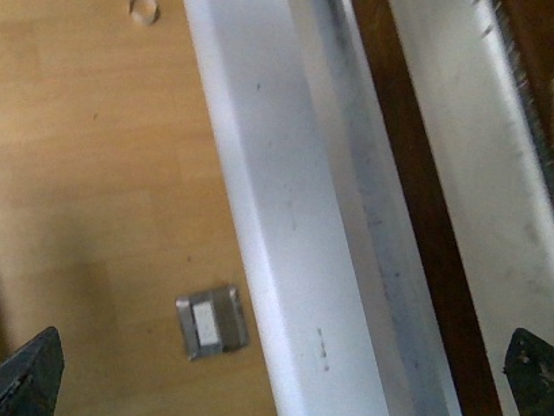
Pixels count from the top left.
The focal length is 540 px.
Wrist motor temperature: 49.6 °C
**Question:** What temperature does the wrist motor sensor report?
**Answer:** 49.6 °C

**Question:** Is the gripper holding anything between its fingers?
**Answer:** No, the dark fingers are wide apart and nothing is held between them.

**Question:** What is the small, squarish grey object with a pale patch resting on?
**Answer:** It is resting on a light brown, wood-look surface.

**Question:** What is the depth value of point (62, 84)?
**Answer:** 97.0 centimetres

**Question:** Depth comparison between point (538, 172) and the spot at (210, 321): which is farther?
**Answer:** the spot at (210, 321)

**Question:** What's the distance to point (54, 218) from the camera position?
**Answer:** 93.0 centimetres

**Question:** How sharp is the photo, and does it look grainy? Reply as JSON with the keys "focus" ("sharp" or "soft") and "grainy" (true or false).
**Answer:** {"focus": "soft", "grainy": true}

